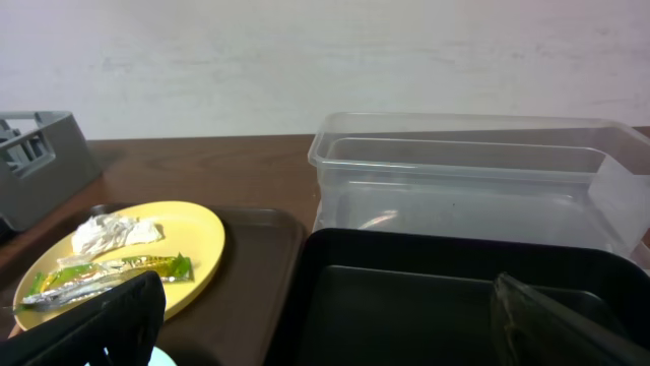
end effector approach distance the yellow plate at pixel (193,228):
24.7 centimetres
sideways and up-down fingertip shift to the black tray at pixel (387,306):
5.5 centimetres to the right, then 14.4 centimetres down
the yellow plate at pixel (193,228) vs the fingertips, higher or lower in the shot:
higher
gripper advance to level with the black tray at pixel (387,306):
14.1 centimetres
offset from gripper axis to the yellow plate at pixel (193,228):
14.9 centimetres to the left, then 13.4 centimetres down
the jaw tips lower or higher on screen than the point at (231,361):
higher
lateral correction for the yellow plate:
left
